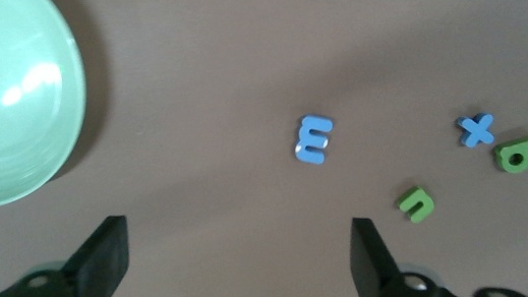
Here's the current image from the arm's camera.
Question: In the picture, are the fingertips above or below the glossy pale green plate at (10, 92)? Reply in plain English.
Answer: The fingertips appear below the glossy pale green plate at (10, 92) in the picture.

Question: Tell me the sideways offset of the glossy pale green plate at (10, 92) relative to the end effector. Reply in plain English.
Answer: Roughly 189 millimetres left for the glossy pale green plate.

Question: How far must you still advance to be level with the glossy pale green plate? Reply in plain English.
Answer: It's 148 millimetres.

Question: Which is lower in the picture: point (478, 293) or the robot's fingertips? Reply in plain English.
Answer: Point (478, 293) is lower in the picture.

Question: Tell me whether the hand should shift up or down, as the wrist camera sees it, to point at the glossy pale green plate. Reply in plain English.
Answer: Nudge it up.

